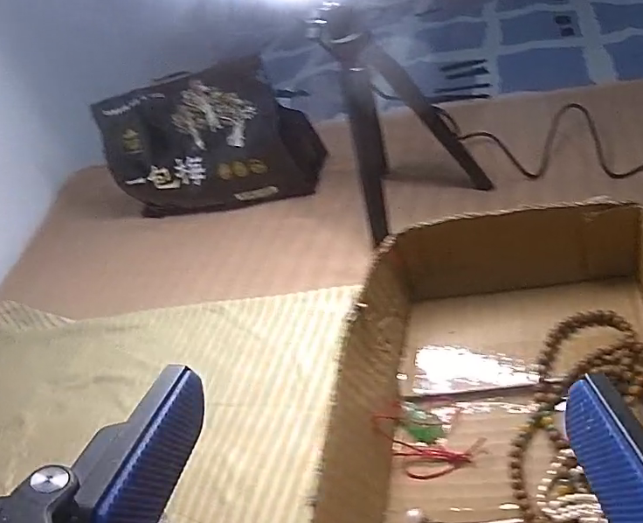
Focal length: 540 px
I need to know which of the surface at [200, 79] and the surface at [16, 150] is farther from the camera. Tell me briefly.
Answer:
Looks like the surface at [16, 150].
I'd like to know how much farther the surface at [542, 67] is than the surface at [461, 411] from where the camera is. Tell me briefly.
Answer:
29 cm farther.
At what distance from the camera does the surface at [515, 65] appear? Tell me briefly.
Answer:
61 cm.
